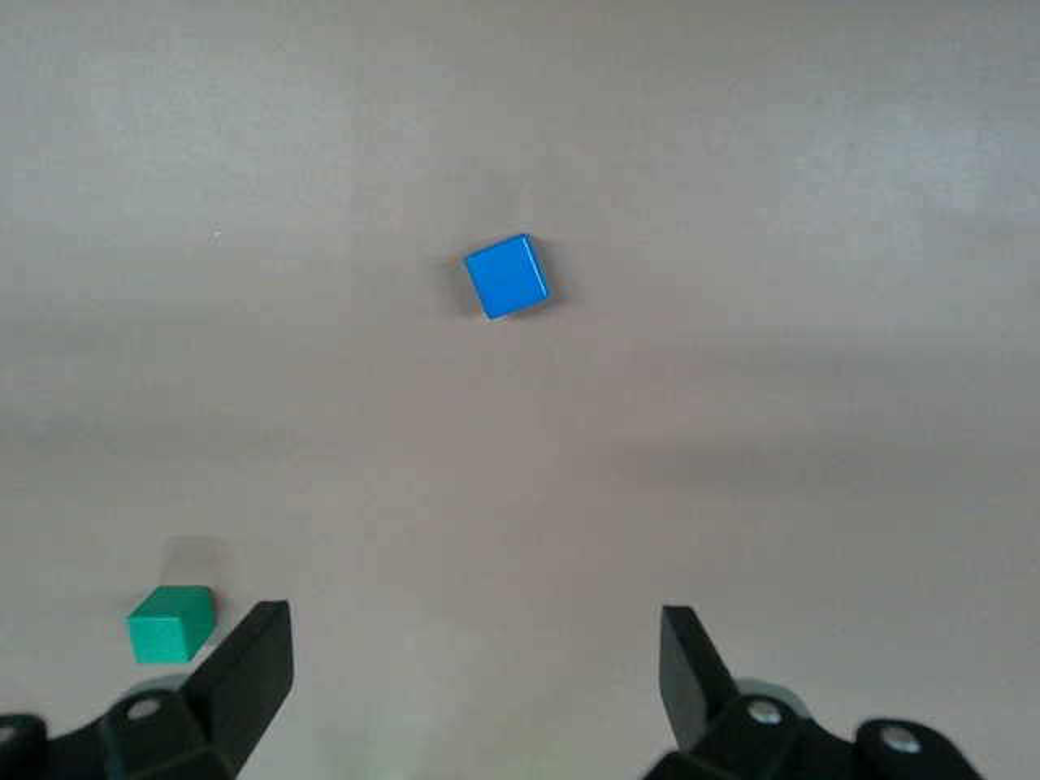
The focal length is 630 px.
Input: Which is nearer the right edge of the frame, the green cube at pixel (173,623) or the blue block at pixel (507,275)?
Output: the blue block
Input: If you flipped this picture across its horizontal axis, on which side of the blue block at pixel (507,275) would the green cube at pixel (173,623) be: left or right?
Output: left
